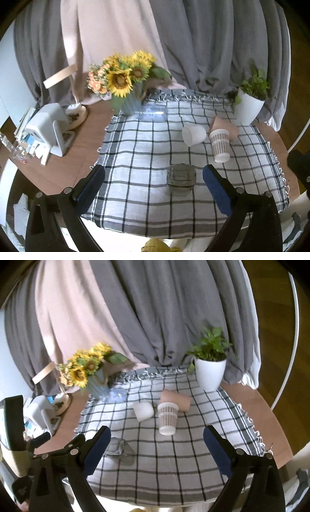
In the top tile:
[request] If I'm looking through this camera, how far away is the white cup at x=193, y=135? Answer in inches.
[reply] 13 inches.
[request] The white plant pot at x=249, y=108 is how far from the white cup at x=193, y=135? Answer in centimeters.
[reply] Roughly 30 centimeters in a straight line.
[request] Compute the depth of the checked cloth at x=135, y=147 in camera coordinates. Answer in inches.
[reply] Maybe 15 inches.
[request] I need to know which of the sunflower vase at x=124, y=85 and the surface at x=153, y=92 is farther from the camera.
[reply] The surface at x=153, y=92 is the more distant one.
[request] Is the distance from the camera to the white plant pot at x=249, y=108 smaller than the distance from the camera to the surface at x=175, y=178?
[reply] no
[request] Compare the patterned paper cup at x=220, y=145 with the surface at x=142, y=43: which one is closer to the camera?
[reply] The patterned paper cup at x=220, y=145, I think.
